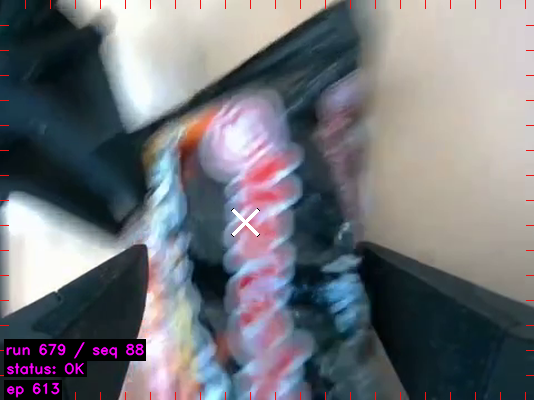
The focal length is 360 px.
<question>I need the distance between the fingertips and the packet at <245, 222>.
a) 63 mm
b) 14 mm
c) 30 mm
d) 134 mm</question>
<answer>b</answer>
